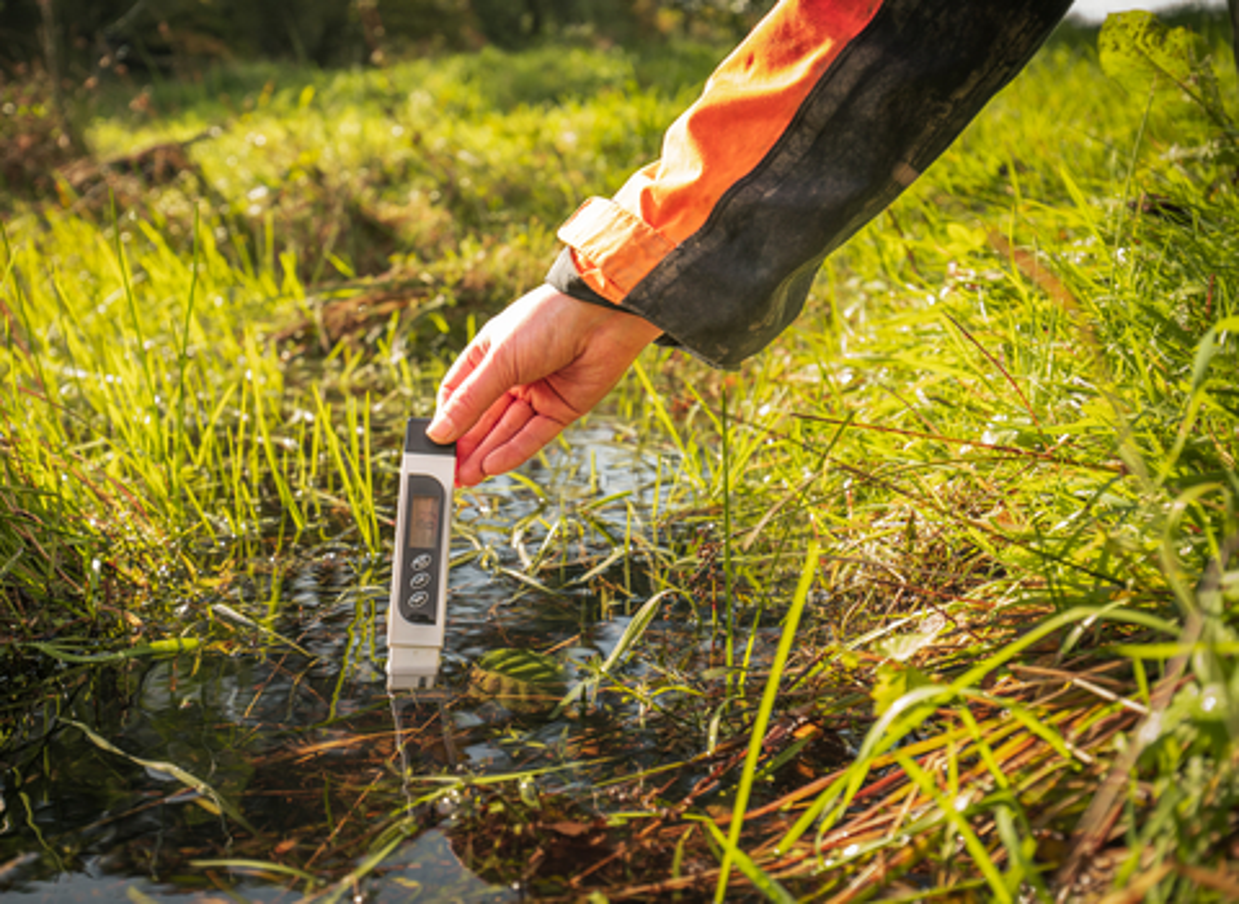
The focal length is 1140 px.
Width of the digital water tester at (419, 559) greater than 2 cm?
yes

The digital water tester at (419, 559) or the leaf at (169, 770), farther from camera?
digital water tester

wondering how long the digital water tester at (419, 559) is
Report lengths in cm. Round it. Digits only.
16

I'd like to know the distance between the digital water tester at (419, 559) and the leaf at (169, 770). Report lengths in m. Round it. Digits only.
0.18

